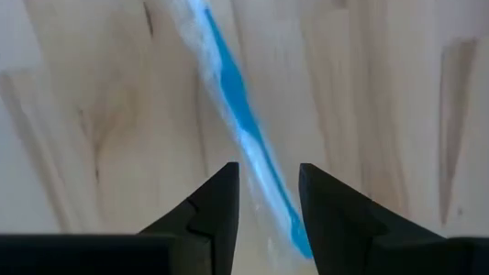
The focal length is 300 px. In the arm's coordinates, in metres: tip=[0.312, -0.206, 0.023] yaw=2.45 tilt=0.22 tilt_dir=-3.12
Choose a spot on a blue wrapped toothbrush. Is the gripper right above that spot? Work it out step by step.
Blue wrapped toothbrush: pixel (232, 104)
Where the gripper would land: (251, 147)
Offset right in the image ≈ -0.009 m
Offset up in the image ≈ 0.021 m
Image right, in the arm's axes = (cos(yaw), sin(yaw)) = (cos(2.45), sin(2.45)) = (-0.770, 0.638)
Image up, in the arm's axes = (-sin(yaw), cos(yaw)) = (-0.638, -0.770)
Move = offset right * image right + offset up * image up = -0.009 * (-0.770, 0.638) + 0.021 * (-0.638, -0.770) = (-0.006, -0.022) m
New position = tip + move = (0.312, -0.206) + (-0.006, -0.022) = (0.306, -0.228) m
Length of the move = sqrt((-0.006)^2 + (-0.022)^2) = 0.023 m
Lined up (within 0.02 m)? 0.023 >= 0.02, so no
